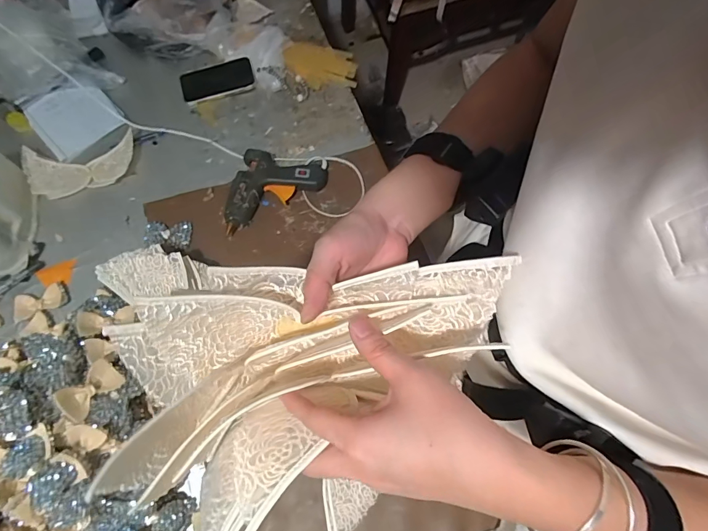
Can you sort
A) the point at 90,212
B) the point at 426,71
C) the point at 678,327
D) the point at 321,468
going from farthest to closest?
the point at 426,71 → the point at 90,212 → the point at 321,468 → the point at 678,327

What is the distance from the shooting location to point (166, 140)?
2.645 feet

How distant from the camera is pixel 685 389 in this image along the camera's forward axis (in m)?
0.217

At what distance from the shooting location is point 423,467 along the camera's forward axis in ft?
0.736

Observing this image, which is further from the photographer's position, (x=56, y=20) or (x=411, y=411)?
(x=56, y=20)

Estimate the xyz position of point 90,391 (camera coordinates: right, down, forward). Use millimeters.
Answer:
(-366, 174, 519)

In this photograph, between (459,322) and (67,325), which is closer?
(459,322)

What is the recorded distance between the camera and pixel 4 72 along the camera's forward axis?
0.819 metres

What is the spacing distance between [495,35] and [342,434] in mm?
2113

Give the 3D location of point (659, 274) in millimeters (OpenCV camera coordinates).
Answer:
(156, 5, 215)

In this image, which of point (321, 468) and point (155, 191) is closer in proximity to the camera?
point (321, 468)

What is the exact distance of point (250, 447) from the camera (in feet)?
0.905

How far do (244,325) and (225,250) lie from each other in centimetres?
46.9

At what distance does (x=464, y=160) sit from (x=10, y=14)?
1033mm

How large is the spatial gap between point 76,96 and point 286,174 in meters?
0.515

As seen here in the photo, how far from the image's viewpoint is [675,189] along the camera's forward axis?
0.202 meters

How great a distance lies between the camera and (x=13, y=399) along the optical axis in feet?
1.593

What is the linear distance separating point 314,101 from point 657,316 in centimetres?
78.3

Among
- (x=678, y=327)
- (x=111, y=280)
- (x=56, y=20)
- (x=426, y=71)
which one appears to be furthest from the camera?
(x=426, y=71)

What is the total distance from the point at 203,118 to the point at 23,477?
708mm

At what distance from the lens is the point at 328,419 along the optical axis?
0.252 metres

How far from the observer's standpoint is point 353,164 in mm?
809

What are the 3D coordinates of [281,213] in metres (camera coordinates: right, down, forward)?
(-0.141, -0.098, 0.756)
